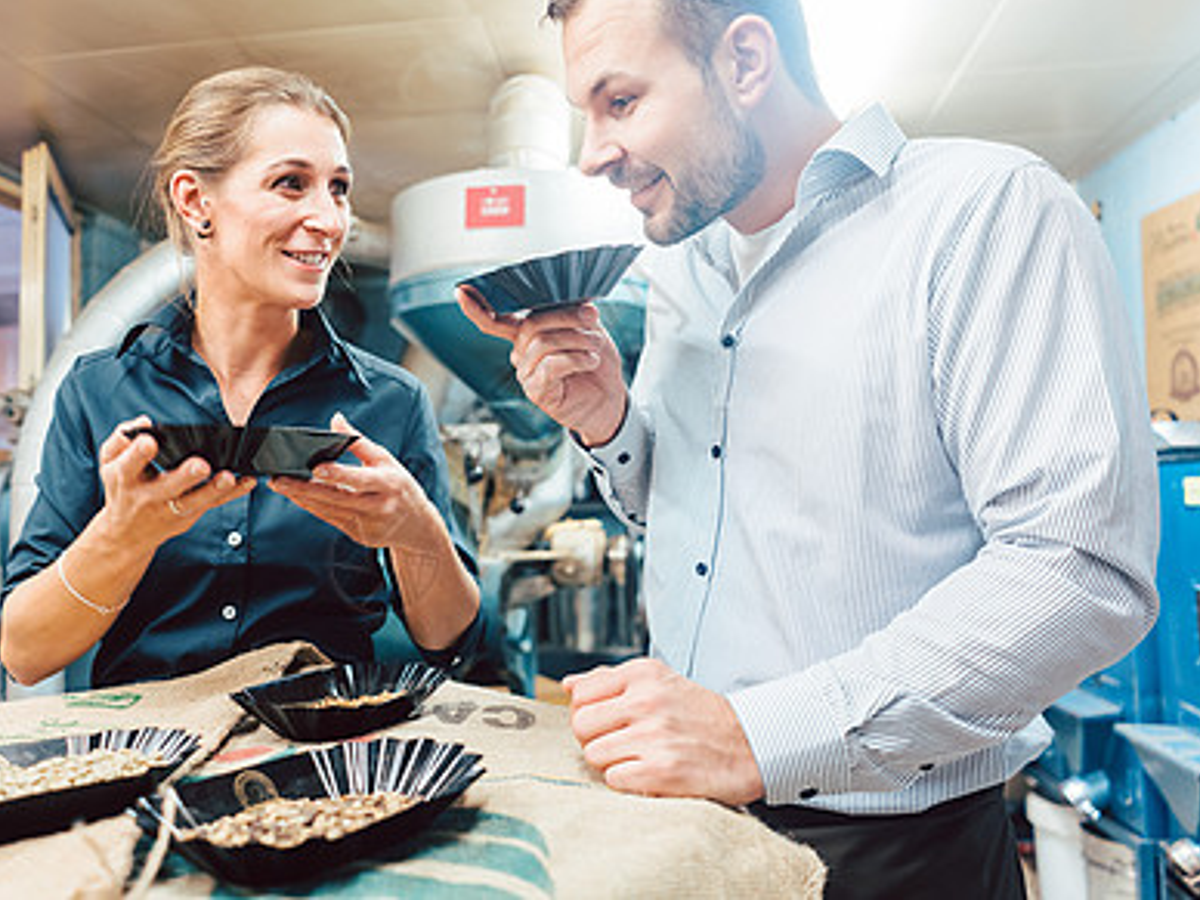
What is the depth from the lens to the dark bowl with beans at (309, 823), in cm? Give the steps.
Edges: (174, 849), (484, 766)
True span across the view: about 22.2 cm
Span in the image = sqrt((484 - 174)^2 + (849 - 766)^2) = 321 px
Focal length: about 940 px
Distance = focal length * true span / span in the image = 940 * 22.2 / 321 = 65.0 cm
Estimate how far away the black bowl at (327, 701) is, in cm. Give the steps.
Edges: (244, 709), (446, 678)
True span across the view: about 20.3 cm
Span in the image = sqrt((446 - 244)^2 + (709 - 678)^2) = 204 px
Distance = focal length * true span / span in the image = 940 * 20.3 / 204 = 93.5 cm
